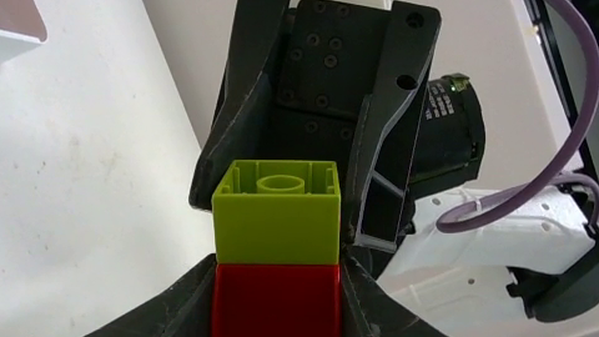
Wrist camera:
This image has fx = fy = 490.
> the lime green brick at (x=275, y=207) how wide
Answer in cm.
3.1
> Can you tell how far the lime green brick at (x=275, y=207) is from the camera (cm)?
12.1
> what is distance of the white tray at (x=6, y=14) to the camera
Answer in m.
0.376
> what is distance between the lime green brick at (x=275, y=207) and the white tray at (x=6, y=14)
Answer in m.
0.372
